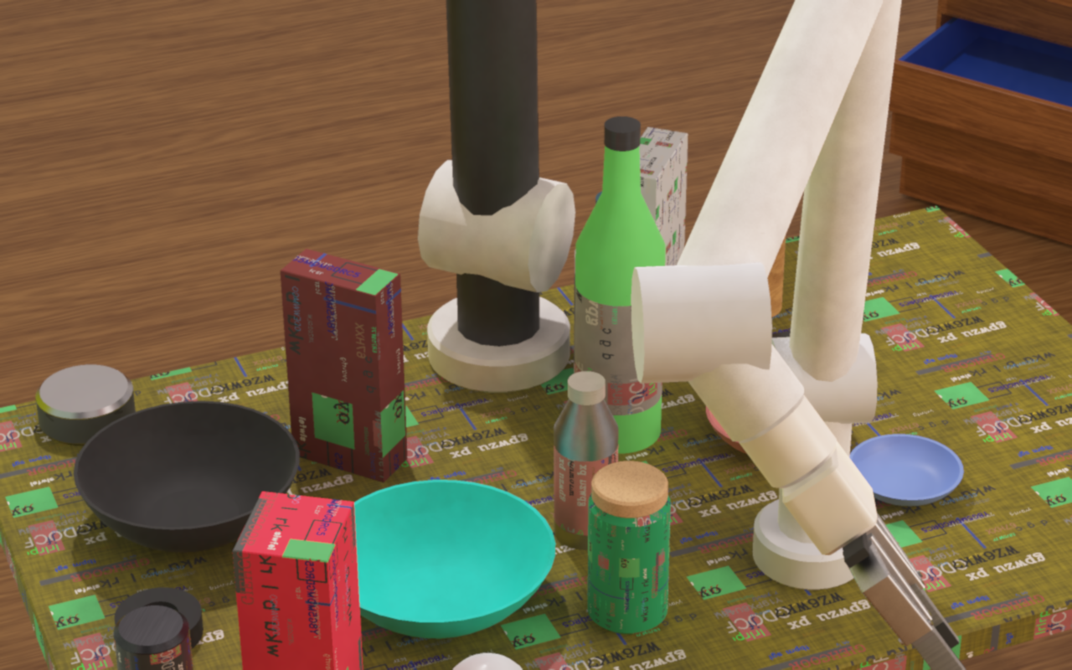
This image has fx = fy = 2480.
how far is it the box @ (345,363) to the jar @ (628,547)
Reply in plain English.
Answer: I'd say 0.32m.
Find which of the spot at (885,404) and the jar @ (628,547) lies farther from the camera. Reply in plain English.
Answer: My answer is the spot at (885,404).
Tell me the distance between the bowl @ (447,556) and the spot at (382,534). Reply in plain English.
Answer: The distance is about 0.06m.
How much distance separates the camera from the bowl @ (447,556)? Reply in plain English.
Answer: 2.03m, roughly.
